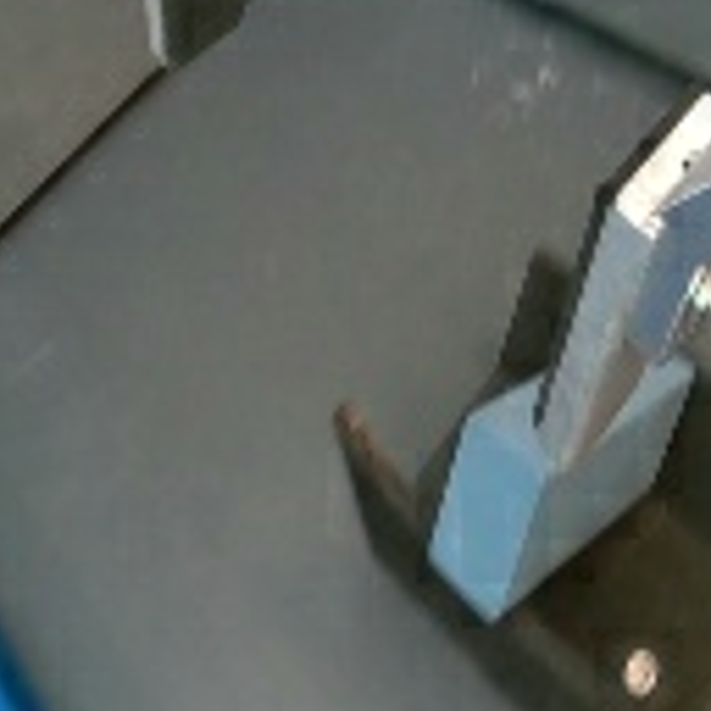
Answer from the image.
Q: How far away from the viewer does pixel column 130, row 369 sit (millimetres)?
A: 402 mm
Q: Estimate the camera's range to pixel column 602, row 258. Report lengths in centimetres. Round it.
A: 11 cm
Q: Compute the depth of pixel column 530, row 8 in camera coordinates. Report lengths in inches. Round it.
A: 18 in
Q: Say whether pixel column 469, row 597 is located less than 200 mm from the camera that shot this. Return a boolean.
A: false
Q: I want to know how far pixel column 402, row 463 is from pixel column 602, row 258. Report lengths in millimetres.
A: 248 mm
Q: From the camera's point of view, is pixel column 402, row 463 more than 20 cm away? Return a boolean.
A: true
